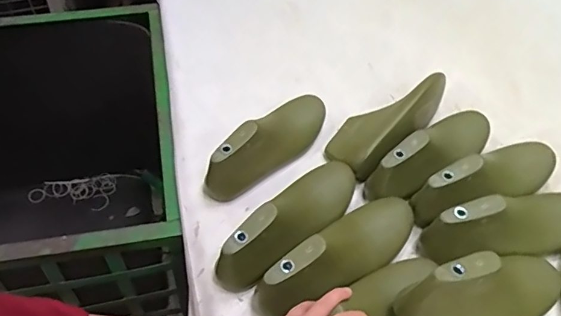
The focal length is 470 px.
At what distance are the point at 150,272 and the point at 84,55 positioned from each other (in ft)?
1.683

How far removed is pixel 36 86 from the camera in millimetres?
997

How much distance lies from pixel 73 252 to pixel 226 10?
57.7cm

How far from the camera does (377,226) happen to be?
657 mm

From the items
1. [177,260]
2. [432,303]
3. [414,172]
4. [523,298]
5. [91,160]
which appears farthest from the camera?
[91,160]

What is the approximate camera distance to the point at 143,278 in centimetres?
77.7

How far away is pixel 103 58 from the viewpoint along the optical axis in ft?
3.299

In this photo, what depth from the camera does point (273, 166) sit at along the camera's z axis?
74.1cm

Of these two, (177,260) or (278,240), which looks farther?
(177,260)

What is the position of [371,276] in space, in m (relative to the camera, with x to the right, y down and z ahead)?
(0.116, 0.152, 0.609)

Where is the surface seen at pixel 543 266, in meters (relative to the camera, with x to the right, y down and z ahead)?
(0.354, 0.147, 0.656)

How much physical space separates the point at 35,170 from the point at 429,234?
1.072 m

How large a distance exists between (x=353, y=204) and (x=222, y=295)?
0.234 metres

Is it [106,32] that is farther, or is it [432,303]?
[106,32]

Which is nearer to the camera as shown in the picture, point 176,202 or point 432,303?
point 432,303

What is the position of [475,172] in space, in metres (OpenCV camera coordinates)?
(0.267, 0.020, 0.665)

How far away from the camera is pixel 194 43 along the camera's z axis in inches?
35.74

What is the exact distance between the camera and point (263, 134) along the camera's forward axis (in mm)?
744

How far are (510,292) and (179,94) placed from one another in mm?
582

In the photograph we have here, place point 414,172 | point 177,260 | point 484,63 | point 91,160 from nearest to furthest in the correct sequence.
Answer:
point 414,172 → point 177,260 → point 484,63 → point 91,160

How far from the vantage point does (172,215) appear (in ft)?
2.317

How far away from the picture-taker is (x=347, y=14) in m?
1.067

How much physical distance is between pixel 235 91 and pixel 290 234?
1.038 ft
